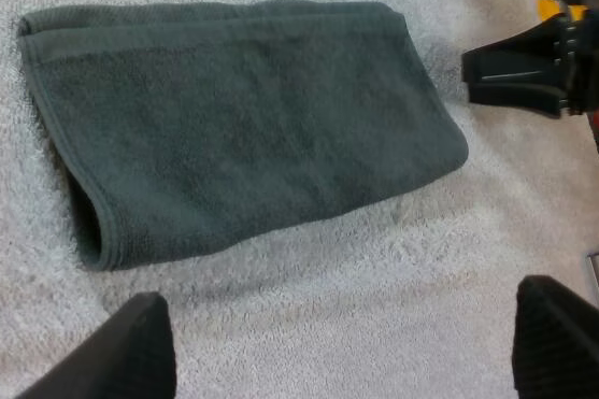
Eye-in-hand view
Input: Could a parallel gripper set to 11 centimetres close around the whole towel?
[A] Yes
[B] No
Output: B
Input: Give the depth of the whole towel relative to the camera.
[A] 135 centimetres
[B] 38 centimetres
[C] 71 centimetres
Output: B
